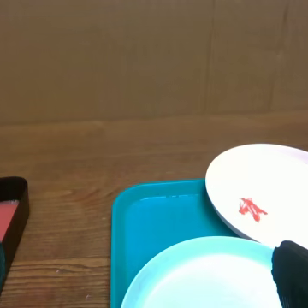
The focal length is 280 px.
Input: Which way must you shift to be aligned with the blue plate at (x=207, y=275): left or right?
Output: right
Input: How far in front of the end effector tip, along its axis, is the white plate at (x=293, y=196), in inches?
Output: roughly 8.7 inches
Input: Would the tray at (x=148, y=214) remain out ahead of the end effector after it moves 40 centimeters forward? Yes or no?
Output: no
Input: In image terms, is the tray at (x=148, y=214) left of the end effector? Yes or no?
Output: no
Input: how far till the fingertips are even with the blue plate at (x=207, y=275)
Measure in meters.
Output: roughly 0.117 meters
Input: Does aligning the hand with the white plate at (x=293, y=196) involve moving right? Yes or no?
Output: yes
